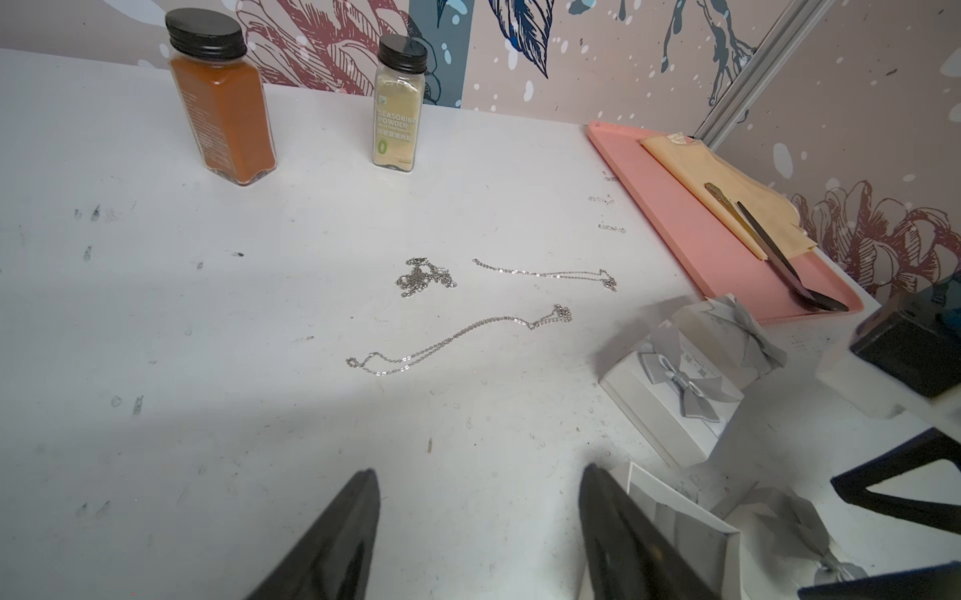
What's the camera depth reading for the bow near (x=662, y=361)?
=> approximately 0.247 metres
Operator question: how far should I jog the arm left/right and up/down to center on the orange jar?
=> 0.179 metres left and 0.106 metres up
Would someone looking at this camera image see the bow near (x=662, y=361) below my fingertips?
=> no
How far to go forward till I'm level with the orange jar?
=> approximately 0.208 metres
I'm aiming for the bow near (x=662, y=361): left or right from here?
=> right
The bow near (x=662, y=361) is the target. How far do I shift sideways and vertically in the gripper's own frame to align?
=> 0.135 metres right and 0.065 metres down
